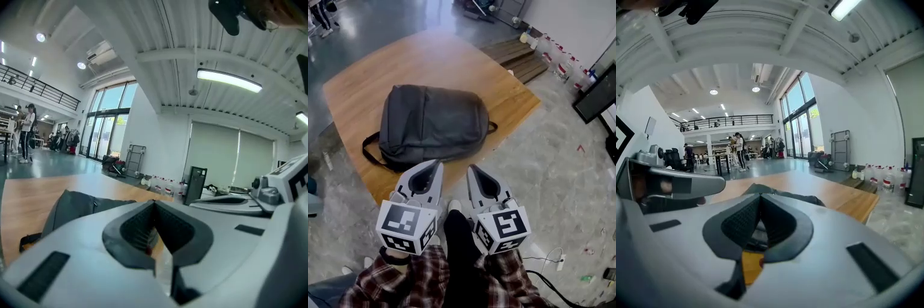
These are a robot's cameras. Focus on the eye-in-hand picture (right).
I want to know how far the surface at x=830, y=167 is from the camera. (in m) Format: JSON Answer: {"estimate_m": 2.59}
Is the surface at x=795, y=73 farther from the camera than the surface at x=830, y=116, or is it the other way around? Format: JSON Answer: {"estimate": "surface at x=795, y=73"}
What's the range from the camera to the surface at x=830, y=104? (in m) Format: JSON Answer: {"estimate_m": 2.38}
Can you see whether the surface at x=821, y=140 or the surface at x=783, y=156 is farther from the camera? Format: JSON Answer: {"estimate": "surface at x=783, y=156"}
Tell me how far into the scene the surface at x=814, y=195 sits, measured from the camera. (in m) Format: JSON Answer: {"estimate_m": 0.59}
